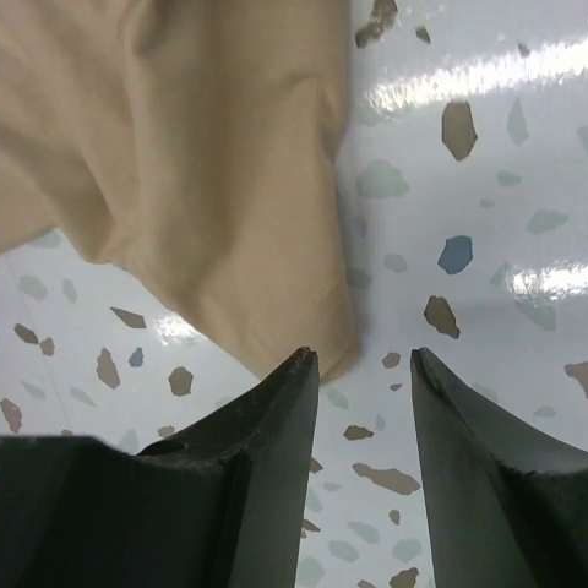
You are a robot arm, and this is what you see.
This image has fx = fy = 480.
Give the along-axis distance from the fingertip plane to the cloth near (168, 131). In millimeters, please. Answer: 55 mm
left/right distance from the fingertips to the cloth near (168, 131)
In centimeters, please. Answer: Left 6.1 cm
